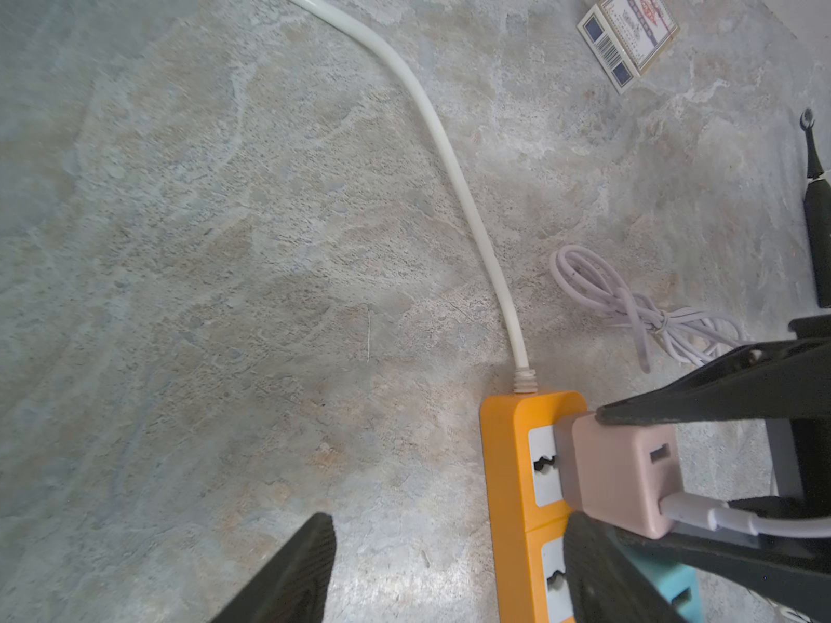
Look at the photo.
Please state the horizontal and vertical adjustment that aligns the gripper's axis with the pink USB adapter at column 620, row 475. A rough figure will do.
Right 0.07 meters, down 0.03 meters.

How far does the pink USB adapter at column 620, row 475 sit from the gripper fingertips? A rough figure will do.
Roughly 0.09 meters.

